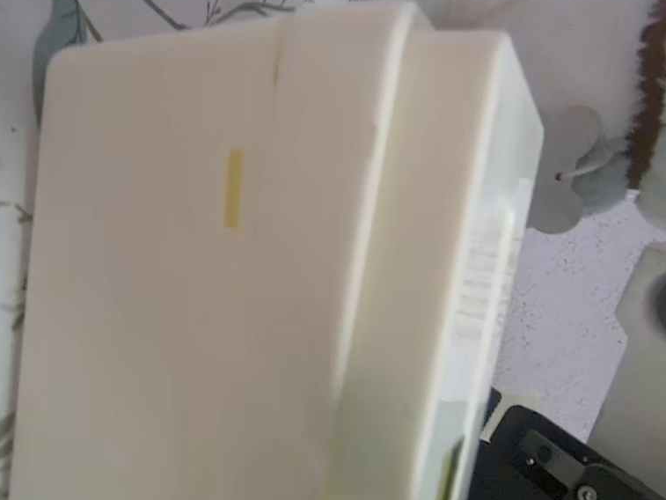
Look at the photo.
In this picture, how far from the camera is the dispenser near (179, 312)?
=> 114 millimeters
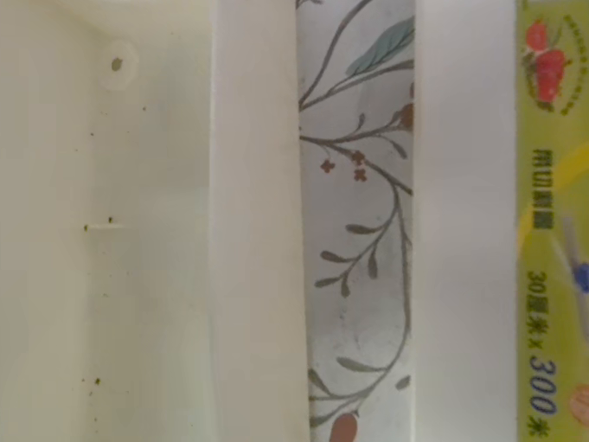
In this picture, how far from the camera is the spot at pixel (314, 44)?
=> 189 millimeters
